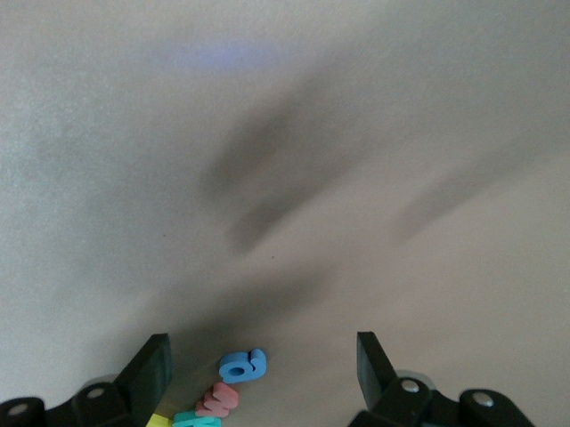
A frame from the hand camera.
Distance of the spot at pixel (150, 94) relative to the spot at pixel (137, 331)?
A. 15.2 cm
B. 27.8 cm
A. 15.2 cm

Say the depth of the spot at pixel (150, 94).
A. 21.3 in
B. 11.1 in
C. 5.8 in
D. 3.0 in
C. 5.8 in

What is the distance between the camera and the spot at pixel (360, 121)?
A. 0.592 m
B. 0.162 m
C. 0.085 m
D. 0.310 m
B. 0.162 m

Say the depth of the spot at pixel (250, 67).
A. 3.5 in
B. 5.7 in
B. 5.7 in

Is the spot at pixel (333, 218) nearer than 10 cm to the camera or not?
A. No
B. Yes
A. No

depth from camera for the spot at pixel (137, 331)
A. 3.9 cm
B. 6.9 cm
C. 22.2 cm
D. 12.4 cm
C. 22.2 cm

